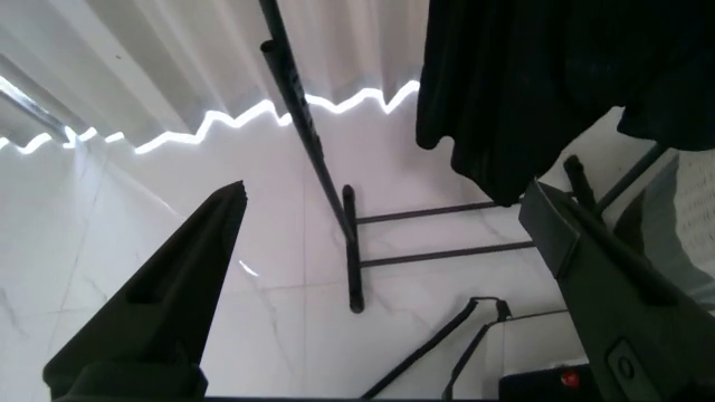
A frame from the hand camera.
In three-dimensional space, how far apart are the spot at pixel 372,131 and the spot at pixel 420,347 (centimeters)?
approximately 73.6 cm
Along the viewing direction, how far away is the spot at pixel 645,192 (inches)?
approximately 35.6 in
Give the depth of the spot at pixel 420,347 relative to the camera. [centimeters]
approximately 95.4 cm
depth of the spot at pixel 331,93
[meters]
approximately 1.319 m
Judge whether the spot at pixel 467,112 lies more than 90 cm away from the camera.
no
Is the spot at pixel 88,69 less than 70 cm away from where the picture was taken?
no
